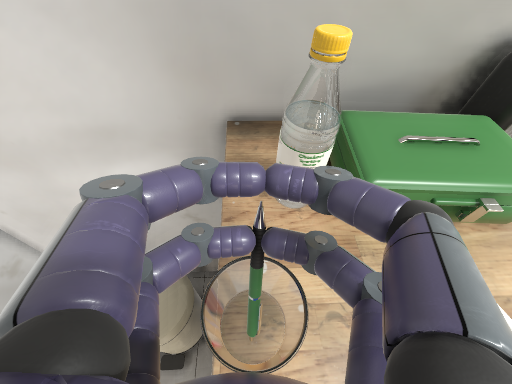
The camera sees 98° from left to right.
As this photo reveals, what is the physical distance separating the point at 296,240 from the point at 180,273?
0.221 feet

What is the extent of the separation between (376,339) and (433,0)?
47.0 centimetres

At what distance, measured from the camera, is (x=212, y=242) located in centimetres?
13.2

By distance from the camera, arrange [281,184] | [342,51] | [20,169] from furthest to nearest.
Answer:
[20,169], [342,51], [281,184]

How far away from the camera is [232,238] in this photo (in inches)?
5.30

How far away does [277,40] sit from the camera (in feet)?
1.184

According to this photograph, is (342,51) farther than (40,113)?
No

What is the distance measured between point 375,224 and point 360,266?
0.121ft

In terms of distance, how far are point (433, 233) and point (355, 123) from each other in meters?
0.304

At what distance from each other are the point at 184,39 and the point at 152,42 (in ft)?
0.168

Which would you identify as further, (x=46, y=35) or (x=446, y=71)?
(x=446, y=71)

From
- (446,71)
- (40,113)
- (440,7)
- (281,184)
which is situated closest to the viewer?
(281,184)

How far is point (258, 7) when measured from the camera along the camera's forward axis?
0.327 metres

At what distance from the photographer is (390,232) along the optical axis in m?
0.085

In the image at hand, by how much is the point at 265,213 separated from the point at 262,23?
28.9cm

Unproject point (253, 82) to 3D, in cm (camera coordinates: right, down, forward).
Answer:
(-0.5, -20.2, 41.2)

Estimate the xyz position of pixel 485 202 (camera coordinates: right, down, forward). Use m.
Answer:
(0.269, 0.012, 0.262)

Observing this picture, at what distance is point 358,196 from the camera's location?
9.5cm

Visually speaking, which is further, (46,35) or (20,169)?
(20,169)

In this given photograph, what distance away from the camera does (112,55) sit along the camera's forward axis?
1.204 feet

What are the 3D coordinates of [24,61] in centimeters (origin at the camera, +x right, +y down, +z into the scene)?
(-38.1, -21.5, 36.8)

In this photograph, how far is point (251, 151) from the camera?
1.345 feet

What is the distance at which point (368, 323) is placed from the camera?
0.089 m
